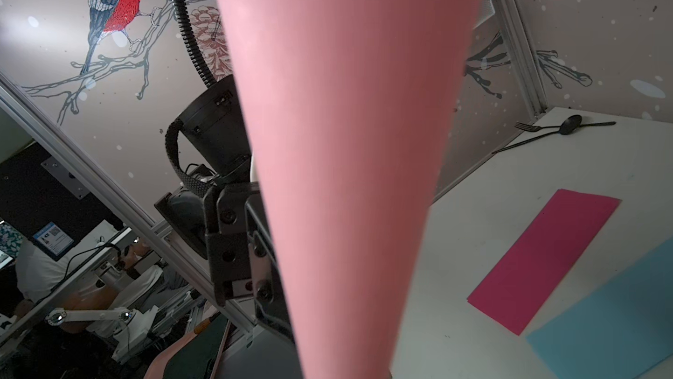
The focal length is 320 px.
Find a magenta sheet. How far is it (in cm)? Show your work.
Pixel: (543, 260)
Edge pixels: (492, 318), (590, 193)
Span in the image = √((590 − 492)² + (318 − 193)²) = 159 px
Real span ≈ 29.9 cm
Depth = focal length × real span / span in the image = 320 × 29.9 / 159 = 60.2 cm
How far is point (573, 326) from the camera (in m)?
0.46
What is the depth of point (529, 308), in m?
0.51
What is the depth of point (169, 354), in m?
1.03
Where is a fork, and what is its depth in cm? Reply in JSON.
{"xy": [523, 125], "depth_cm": 85.6}
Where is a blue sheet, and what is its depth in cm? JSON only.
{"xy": [663, 313], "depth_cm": 41.0}
